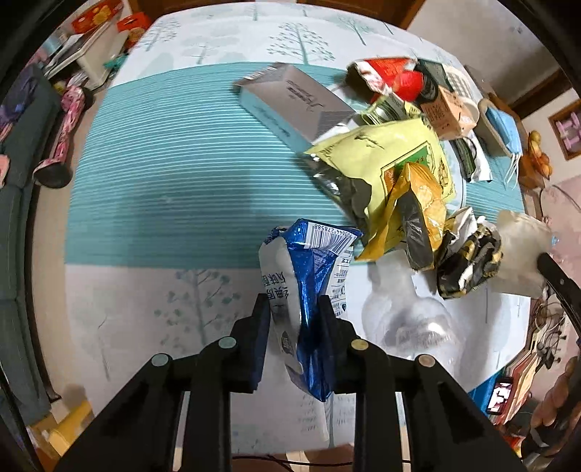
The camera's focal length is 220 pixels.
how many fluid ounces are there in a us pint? 16 fluid ounces
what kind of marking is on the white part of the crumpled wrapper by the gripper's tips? it has a printed barcode made of thin dark lines.
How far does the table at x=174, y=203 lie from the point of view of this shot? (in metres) 0.156 meters or so.
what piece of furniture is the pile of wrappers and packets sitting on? a table
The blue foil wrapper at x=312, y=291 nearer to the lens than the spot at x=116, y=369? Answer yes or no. Yes.
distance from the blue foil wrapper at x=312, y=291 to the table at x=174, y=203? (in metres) The distance is about 0.126 meters.
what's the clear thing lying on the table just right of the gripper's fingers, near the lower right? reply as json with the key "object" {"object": "clear plastic bottle"}
